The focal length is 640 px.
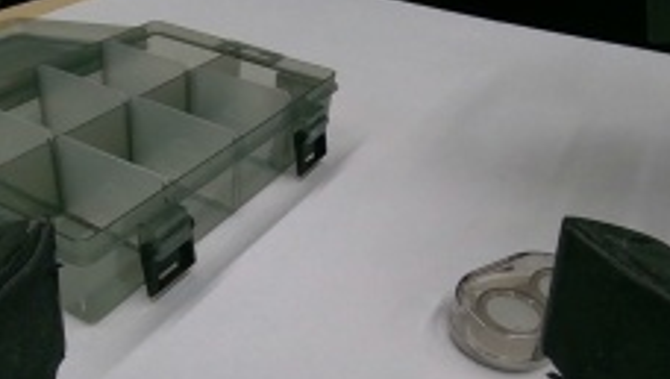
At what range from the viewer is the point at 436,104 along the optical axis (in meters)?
0.446

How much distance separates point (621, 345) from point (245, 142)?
8.75 inches

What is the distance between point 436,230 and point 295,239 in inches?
2.78

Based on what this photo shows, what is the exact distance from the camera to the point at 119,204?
267 millimetres

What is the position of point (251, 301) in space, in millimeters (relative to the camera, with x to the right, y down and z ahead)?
(-34, 45, 255)

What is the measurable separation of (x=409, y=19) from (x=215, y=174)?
386mm

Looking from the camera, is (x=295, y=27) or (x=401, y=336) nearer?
(x=401, y=336)

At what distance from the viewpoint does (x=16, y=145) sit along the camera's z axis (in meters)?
0.282

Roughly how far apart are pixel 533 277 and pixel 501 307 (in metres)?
0.029

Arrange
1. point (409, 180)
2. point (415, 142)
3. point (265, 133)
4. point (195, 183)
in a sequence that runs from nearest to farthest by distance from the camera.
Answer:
point (195, 183) < point (265, 133) < point (409, 180) < point (415, 142)

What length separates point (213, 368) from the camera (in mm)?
222

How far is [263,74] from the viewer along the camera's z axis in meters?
0.375

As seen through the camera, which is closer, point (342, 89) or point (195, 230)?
point (195, 230)

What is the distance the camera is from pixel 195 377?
0.217 metres

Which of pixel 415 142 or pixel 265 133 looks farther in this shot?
pixel 415 142

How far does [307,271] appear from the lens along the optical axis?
27.6 centimetres

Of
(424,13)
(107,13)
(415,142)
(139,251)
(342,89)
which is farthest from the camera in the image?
(424,13)

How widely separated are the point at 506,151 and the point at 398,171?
0.255 ft

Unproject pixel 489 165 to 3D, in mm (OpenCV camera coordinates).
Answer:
(87, -13, 381)

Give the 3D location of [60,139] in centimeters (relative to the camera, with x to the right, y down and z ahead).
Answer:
(-11.8, -2.2, 26.6)

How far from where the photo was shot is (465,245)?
1.014 ft

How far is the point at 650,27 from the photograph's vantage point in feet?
0.846

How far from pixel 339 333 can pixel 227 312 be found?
0.045 metres
